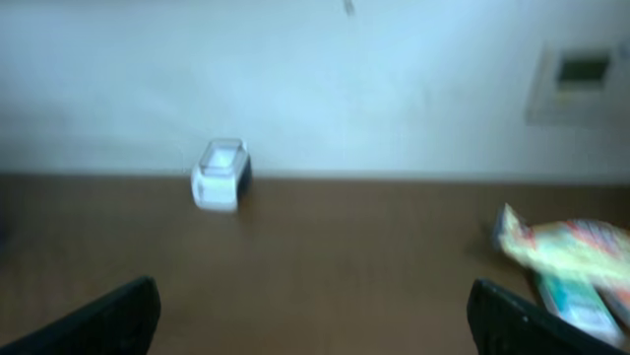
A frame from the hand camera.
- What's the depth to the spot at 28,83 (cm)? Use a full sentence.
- From the viewpoint of this photo, the spot at 28,83 is 68.7 cm away.
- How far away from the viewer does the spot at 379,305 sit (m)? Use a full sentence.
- The spot at 379,305 has a depth from the camera of 0.409 m.
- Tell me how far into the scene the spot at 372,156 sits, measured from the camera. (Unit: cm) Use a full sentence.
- Looking through the camera, the spot at 372,156 is about 69.5 cm away.
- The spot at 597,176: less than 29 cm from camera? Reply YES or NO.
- NO
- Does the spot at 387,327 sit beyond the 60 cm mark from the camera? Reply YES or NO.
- NO
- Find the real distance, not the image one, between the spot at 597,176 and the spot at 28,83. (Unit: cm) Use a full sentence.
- From the spot at 597,176 to the spot at 28,83 it is 123.4 cm.
